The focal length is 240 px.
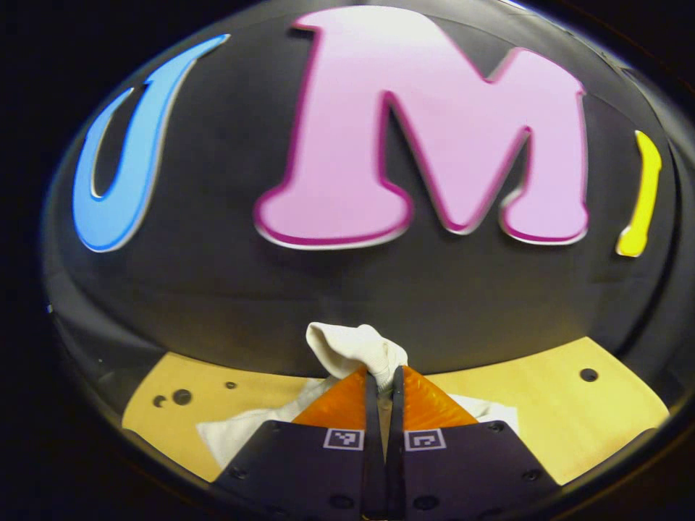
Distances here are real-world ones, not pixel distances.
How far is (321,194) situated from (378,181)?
4.4 cm

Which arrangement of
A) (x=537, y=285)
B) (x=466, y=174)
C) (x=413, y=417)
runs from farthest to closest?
(x=537, y=285) → (x=466, y=174) → (x=413, y=417)

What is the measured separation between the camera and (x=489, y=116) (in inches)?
4.90

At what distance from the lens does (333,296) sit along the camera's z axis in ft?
0.732

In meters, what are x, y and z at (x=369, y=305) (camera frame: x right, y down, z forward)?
(0.021, 0.052, 0.227)

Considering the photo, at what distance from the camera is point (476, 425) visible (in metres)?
0.056

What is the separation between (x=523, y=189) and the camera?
149 millimetres

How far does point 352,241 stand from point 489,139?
14.9cm

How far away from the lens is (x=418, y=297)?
218 mm

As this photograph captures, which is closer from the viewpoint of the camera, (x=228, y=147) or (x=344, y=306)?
(x=228, y=147)

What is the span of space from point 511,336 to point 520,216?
0.743ft

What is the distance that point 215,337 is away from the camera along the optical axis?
29.5cm

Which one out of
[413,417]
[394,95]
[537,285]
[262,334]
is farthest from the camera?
[262,334]

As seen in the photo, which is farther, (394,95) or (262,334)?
(262,334)

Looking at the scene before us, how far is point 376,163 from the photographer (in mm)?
155

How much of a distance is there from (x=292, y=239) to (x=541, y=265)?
25.8 centimetres

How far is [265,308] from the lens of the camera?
0.240m

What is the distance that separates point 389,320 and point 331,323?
6.4cm

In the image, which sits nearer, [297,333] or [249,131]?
[249,131]

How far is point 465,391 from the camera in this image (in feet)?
1.008

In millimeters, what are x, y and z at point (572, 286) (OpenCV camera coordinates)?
(309, 41, 206)

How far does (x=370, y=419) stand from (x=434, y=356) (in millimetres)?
269

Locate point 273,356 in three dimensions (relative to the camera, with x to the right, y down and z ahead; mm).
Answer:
(-121, 166, 319)
